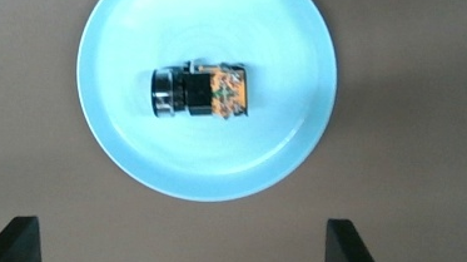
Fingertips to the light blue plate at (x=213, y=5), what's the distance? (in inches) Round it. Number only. 8
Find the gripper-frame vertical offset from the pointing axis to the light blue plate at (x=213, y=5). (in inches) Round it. 3 up
